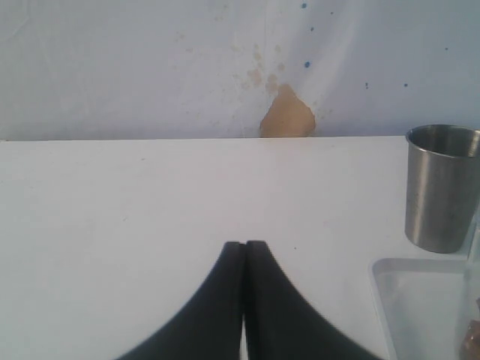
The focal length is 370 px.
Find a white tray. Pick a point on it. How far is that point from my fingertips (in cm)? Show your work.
Where the fingertips would meet: pixel (244, 261), depth: about 12.0 cm
White tray: pixel (417, 294), depth: about 35.8 cm
Ahead = object depth - fingertip depth = 35.8 - 12.0 = 23.8 cm
Right of the fingertips: about 17.0 cm
Down from the fingertips: about 9.4 cm
Straight-line distance = sqrt(ahead^2 + right^2 + down^2) = sqrt(23.8^2 + 17.0^2 + 9.4^2) = 30.7 cm
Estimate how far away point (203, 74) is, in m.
0.717
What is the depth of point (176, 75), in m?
0.721
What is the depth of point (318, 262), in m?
0.406
